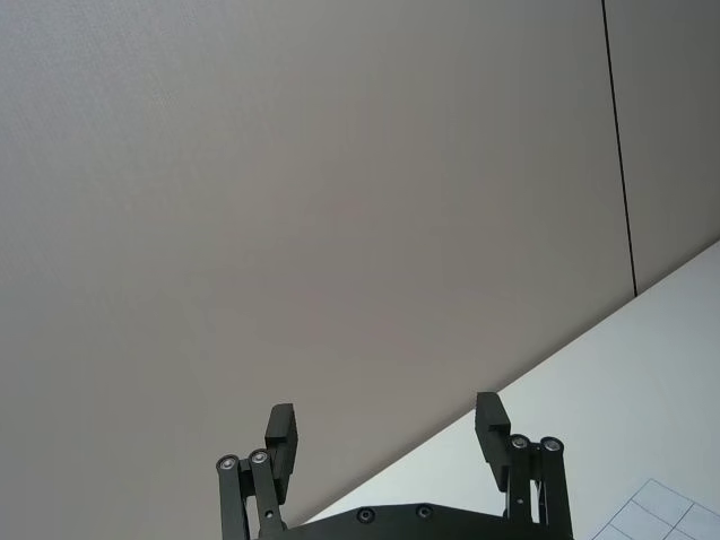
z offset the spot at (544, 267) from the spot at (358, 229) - 0.113 metres
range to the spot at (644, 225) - 0.542 metres
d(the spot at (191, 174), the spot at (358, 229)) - 0.130 metres
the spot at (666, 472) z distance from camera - 0.311 metres
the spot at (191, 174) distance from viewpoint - 0.288 metres
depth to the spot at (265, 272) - 0.320 metres
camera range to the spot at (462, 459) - 0.373 metres
